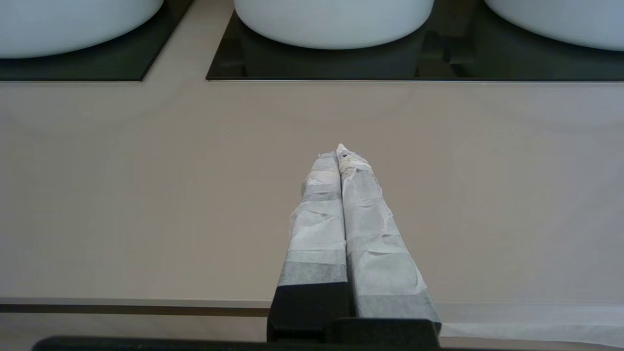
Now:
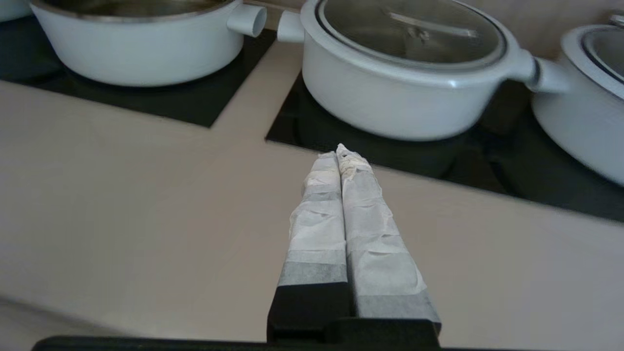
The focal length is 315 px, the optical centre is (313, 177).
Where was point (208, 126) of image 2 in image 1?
[140, 80]
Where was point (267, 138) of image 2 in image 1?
[209, 78]
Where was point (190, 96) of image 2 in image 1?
[115, 55]
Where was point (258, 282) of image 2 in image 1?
[223, 218]
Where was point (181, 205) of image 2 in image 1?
[121, 161]
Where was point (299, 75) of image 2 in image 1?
[235, 13]
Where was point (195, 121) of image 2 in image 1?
[124, 77]
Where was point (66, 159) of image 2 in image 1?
out of view
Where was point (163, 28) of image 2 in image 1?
out of view
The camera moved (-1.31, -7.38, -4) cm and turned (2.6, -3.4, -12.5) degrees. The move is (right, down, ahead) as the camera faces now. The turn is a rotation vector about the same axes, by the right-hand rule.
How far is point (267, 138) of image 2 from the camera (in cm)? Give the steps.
Same point in image 1: (209, 78)
Lens distortion: small
Corrected for the turn = (209, 78) rotated by (-2.6, 3.4, 12.5) degrees = (252, 77)
Disparity in y = 77 - 138 = -61 px
Pixels from centre = 77 - 177 = -100 px
Depth = (focal length * move down - pixels from centre * move ahead) / disparity = (315 * (-7.38) - (-100) * (-4)) / (-61) = (-2324.7 - 400) / (-61) = -2724.7 / (-61) = 44.7 cm
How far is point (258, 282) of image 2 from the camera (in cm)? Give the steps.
Same point in image 1: (223, 218)
Lens distortion: small
Corrected for the turn = (223, 218) rotated by (-2.6, 3.4, 12.5) degrees = (234, 213)
Disparity in y = 213 - 282 = -69 px
Pixels from centre = 213 - 177 = 36 px
Depth = (focal length * move down - pixels from centre * move ahead) / disparity = (315 * (-7.38) - 36 * (-4)) / (-69) = (-2324.7 - (-144)) / (-69) = -2180.7 / (-69) = 31.6 cm
